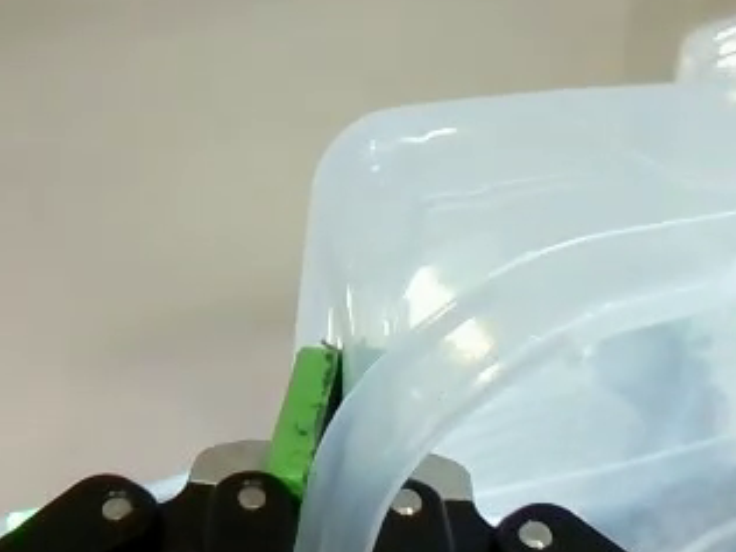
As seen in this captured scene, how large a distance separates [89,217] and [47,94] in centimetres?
6.3

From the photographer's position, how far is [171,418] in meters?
0.449

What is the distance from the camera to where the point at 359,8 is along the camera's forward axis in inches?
13.99

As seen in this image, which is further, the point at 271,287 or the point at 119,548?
the point at 271,287

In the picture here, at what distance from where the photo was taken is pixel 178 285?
0.401 m

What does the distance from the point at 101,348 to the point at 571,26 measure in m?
0.286

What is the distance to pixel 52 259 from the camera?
364 mm

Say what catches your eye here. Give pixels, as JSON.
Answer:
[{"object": "big tub", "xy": [592, 259]}]

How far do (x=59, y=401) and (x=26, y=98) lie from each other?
16.9cm

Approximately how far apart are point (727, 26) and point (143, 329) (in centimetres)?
36.9

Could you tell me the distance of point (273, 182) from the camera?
0.388m

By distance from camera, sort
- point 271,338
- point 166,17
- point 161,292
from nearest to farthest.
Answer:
1. point 166,17
2. point 161,292
3. point 271,338

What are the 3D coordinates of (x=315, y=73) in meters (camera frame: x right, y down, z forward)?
(-0.023, -0.089, 0.365)

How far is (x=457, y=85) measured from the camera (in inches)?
15.72

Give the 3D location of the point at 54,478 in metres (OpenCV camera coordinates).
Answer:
(-0.173, 0.117, 0.443)

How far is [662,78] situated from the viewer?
45.5cm

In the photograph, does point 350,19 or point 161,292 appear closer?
point 350,19

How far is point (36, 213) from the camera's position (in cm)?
34.8
